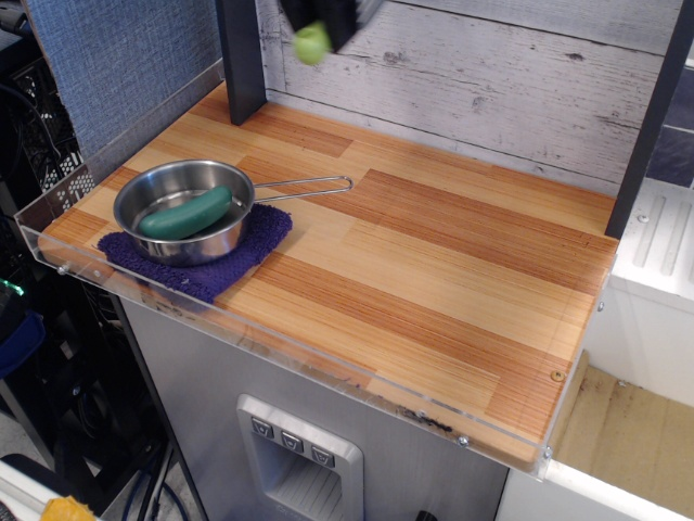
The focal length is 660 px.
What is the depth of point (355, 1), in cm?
43.2
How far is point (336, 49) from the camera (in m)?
0.440
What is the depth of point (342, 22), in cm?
43.7
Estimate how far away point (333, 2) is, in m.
0.412
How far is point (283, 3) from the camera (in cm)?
43.4
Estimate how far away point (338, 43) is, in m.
0.435
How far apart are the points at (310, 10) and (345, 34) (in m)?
0.030
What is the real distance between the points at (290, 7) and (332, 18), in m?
0.033
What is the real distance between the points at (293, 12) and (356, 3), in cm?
4.2
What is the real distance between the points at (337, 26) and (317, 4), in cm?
1.9
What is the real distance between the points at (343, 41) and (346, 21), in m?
0.016
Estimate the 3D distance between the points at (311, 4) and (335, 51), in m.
0.037
